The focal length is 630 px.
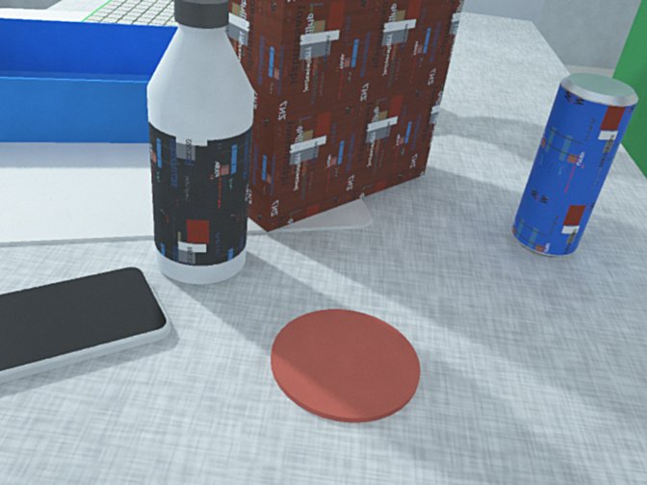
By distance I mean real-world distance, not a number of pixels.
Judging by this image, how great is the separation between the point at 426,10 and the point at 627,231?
25.9cm

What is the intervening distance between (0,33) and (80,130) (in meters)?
0.189

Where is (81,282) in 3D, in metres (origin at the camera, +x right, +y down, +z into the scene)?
(-0.153, 0.025, 0.400)

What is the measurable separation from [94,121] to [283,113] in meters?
0.216

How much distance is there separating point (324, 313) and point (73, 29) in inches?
17.82

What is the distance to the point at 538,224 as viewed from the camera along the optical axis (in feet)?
1.593

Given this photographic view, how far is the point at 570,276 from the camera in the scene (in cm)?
48.1

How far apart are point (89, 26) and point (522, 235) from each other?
48.7 cm

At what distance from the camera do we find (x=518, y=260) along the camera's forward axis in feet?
1.612

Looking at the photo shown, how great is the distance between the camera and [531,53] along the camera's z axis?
3.174 feet

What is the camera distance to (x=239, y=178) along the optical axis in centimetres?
39.0

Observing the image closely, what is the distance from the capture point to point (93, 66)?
687 millimetres

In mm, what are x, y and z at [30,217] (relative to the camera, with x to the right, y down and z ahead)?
(-213, -18, 460)

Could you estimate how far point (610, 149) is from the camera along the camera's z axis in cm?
44.6

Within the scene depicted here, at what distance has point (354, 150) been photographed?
0.499 m

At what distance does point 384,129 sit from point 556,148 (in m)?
0.133

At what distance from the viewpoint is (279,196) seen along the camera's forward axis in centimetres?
46.7

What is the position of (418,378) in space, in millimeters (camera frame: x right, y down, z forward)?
(55, 80, 369)

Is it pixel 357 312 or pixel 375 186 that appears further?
pixel 375 186
